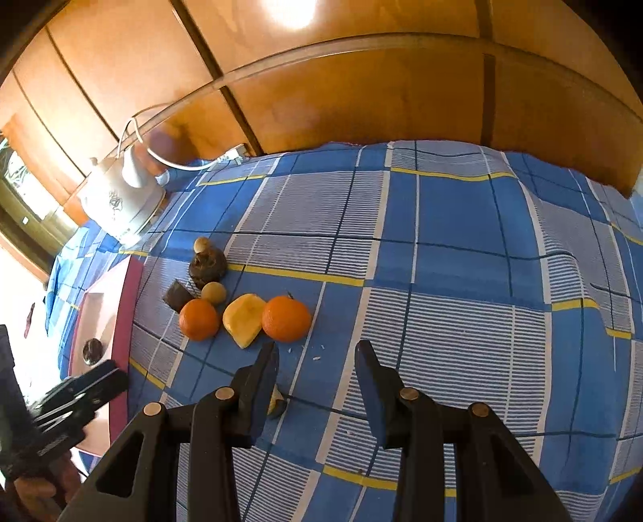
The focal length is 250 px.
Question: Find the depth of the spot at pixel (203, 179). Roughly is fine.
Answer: Around 407 millimeters

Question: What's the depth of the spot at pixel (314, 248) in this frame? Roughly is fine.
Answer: Around 245 millimeters

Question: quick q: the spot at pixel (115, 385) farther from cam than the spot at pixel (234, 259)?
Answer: No

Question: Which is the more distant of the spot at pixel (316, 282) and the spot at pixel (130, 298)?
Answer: The spot at pixel (130, 298)

